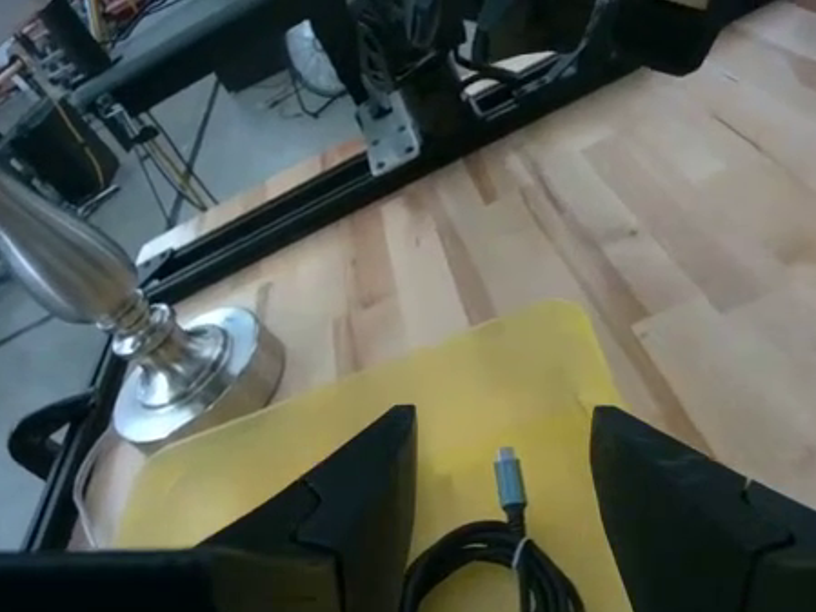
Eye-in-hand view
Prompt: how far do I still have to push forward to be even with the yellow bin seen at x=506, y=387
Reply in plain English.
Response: Around 20.4 centimetres to go.

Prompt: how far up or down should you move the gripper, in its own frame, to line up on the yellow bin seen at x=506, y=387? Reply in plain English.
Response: It's 8.8 centimetres down.

